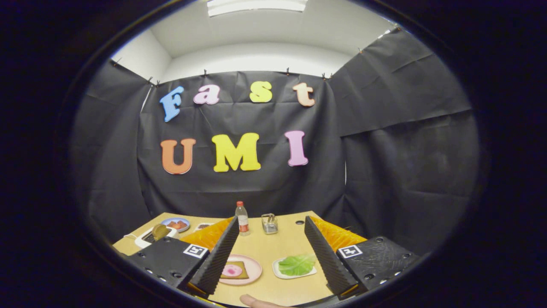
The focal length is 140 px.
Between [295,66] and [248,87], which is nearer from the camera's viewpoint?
[248,87]

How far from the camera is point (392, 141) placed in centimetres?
61.0

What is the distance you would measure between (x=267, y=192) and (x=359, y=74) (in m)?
1.327

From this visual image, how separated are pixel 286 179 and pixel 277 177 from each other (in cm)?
7.7

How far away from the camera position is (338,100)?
108.5 cm

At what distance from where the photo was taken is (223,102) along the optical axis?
1.009m

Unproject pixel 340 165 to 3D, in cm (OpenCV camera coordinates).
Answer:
(53.6, 8.8, 107.9)

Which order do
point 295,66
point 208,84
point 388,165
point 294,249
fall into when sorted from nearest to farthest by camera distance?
point 294,249, point 388,165, point 208,84, point 295,66

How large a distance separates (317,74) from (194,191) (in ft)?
5.651

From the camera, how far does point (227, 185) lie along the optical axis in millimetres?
952

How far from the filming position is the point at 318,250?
89 mm

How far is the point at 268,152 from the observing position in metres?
1.052

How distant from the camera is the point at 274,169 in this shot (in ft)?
3.414

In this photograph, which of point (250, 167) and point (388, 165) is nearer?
point (388, 165)

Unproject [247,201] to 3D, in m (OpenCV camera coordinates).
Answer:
(-0.222, 0.385, 0.964)

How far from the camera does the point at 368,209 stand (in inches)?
30.25

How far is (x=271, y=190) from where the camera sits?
1.017 meters

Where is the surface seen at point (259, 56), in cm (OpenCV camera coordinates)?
(-20.1, -129.5, 112.9)

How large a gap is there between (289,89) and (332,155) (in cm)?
78.5

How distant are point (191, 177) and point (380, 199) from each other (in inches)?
53.63

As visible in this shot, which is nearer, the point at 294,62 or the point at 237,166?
the point at 237,166

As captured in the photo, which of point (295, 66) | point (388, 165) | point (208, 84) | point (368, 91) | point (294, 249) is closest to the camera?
point (294, 249)

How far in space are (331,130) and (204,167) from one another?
109.6 centimetres
